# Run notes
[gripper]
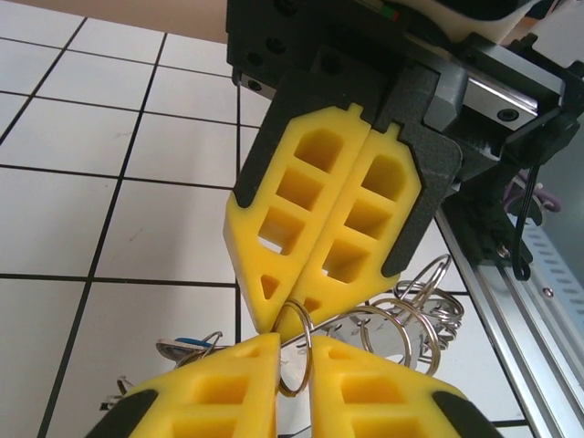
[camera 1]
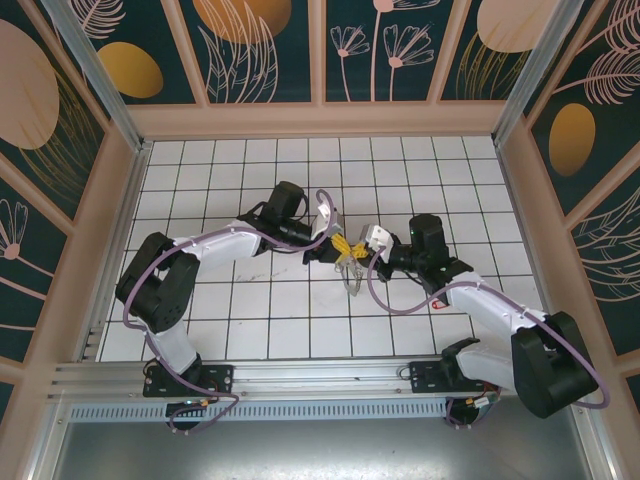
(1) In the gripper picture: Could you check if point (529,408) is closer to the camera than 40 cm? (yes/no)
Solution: yes
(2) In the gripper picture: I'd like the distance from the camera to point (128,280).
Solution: roughly 24.8 cm
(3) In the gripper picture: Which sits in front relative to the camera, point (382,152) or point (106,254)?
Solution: point (382,152)
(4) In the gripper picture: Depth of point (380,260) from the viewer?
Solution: roughly 9.9 cm
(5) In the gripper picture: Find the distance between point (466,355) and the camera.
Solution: roughly 27.1 cm
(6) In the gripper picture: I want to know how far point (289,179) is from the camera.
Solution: roughly 9.8 cm
